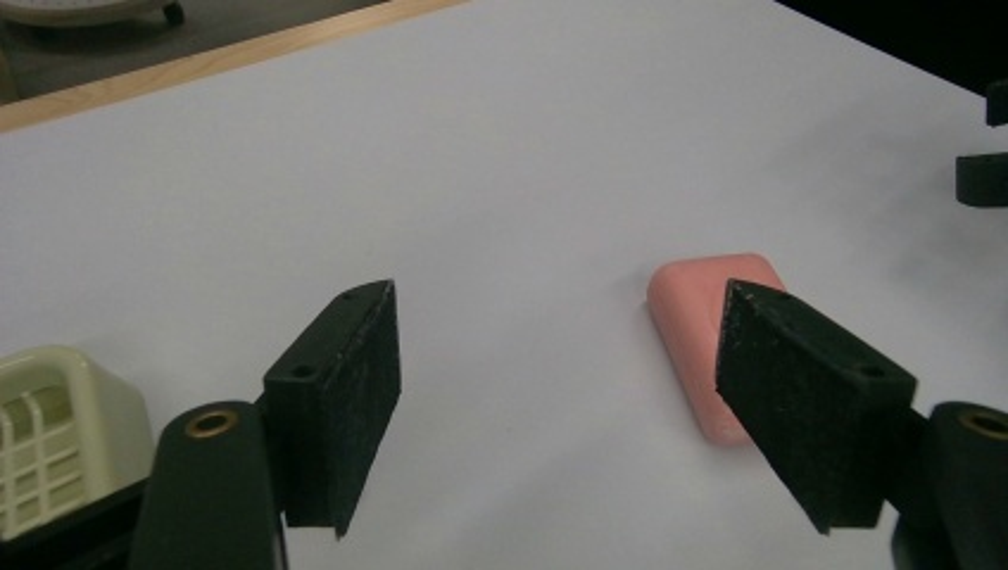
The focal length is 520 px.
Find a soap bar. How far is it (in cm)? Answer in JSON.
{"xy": [700, 326], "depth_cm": 20.2}
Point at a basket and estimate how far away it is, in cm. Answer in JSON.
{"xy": [46, 428], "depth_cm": 17.8}
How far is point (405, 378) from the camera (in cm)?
21.3
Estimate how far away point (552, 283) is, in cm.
24.5
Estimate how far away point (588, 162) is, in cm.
29.9
